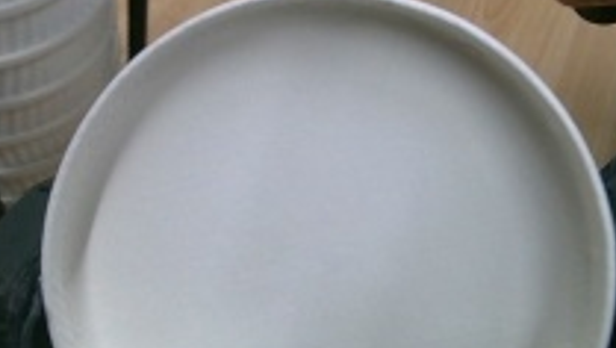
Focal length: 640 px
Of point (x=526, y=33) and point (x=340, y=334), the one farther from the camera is point (x=526, y=33).
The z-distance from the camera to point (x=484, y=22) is 36.4 cm.
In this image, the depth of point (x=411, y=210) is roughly 7.3 cm.
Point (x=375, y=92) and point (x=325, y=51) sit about 0.7 cm from each other.
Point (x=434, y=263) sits 7.3 cm from the camera.
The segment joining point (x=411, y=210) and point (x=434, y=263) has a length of 0.7 cm.
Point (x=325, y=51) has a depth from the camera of 7.1 cm.
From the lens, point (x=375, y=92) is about 7.2 cm away.
